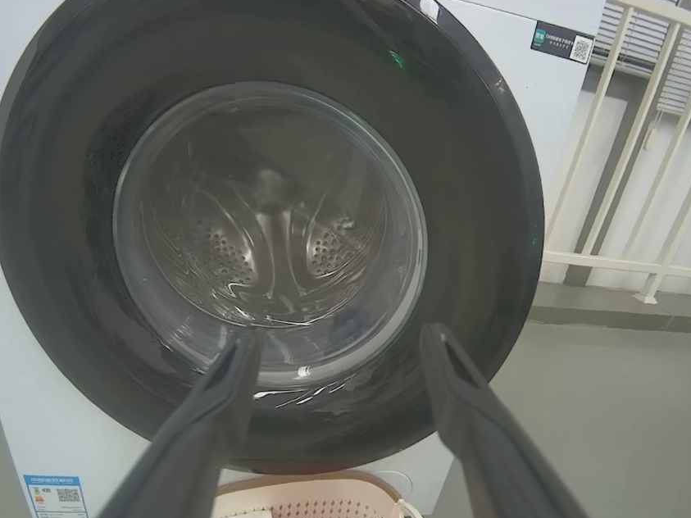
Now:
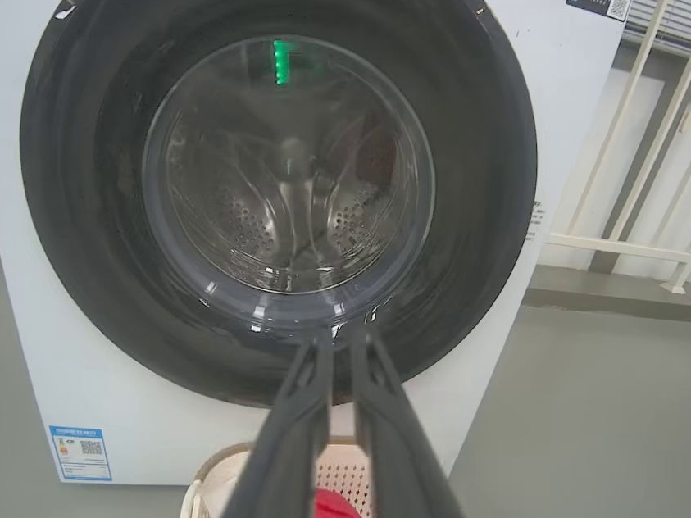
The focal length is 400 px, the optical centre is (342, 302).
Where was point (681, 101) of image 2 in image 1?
[644, 119]
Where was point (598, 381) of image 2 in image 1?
[578, 395]
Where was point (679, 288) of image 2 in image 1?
[651, 298]
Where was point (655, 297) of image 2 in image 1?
[628, 309]
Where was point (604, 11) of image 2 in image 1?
[567, 54]
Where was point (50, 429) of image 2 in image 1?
[24, 478]
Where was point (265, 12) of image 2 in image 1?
[236, 62]
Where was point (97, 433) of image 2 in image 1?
[74, 481]
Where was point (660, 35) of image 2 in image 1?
[621, 58]
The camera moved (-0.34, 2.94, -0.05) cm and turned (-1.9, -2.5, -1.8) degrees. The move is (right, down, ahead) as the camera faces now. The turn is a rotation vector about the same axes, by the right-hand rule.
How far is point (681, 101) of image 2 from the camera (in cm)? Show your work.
Same point in image 1: (644, 119)
Lens distortion: too large to triangulate
Depth by eye: about 138.2 cm
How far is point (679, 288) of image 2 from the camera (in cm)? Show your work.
Same point in image 1: (651, 298)
Lens distortion: too large to triangulate
Depth by eye: about 167.3 cm
